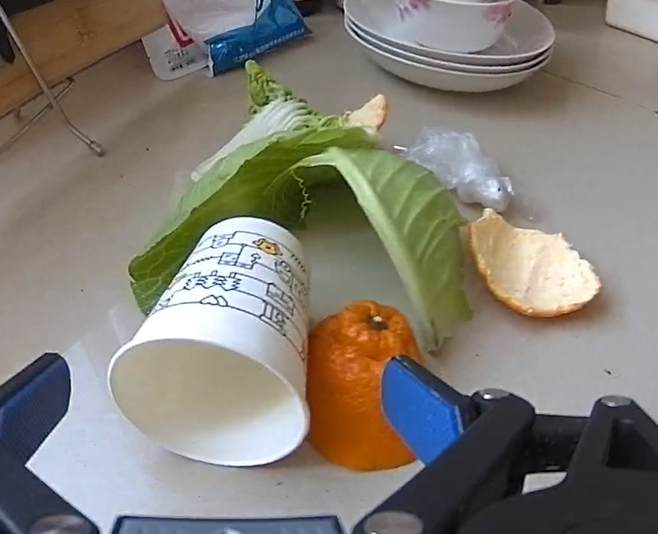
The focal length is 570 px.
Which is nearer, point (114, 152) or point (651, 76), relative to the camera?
point (114, 152)

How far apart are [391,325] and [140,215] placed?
16.6cm

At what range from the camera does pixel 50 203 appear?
0.32 meters

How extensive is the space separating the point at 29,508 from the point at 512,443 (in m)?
0.07

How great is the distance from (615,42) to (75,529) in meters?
0.67

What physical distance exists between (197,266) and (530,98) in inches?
13.30

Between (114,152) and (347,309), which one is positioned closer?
(347,309)

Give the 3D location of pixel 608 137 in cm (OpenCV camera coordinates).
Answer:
(22.3, -9.5, 39.8)

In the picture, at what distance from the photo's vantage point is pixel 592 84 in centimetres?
46.0

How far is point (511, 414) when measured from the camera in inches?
3.66

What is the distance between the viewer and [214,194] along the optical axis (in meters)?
0.26

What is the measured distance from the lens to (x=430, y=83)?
40.9 centimetres

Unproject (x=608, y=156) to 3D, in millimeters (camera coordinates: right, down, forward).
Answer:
(209, -76, 379)

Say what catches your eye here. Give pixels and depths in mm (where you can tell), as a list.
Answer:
- domed orange peel (359, 387): 213 mm
- small peel scrap (371, 113)
- white paper cup (226, 349): 173 mm

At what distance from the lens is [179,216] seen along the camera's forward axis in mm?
267

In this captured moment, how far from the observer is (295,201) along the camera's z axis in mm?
294

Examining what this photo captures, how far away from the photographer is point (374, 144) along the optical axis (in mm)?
275

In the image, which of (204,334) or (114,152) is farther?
(114,152)
